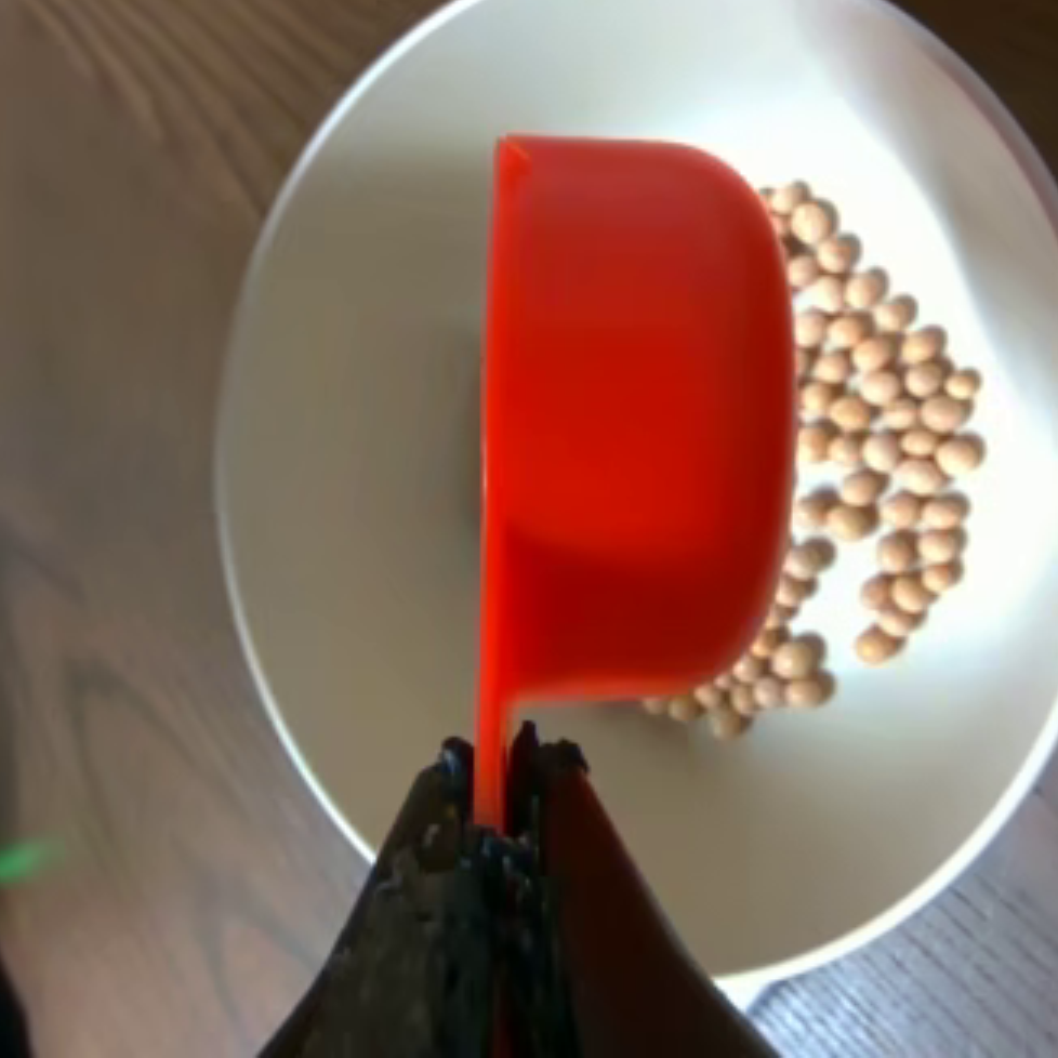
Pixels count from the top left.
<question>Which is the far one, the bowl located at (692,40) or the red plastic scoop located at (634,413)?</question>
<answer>Probably the bowl.</answer>
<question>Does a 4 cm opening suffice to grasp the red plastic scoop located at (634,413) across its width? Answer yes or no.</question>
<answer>Yes.</answer>
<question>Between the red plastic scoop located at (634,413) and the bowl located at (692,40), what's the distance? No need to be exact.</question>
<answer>Close to 10 cm.</answer>
